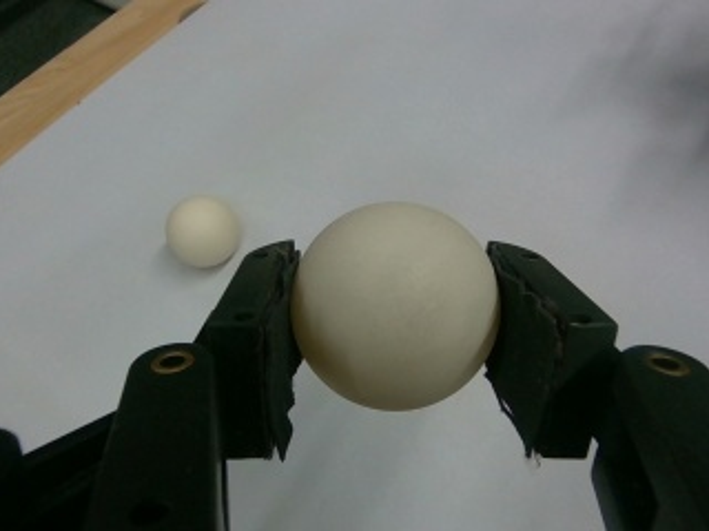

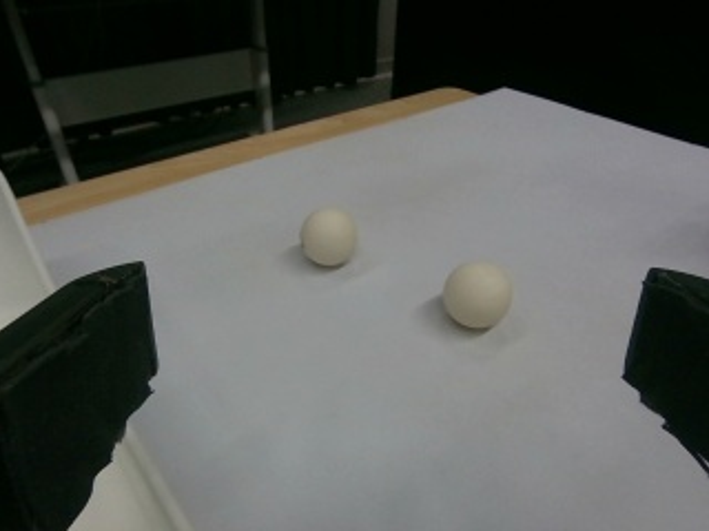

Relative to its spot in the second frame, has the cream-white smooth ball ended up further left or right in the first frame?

Left.

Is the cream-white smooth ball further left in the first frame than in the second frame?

Yes.

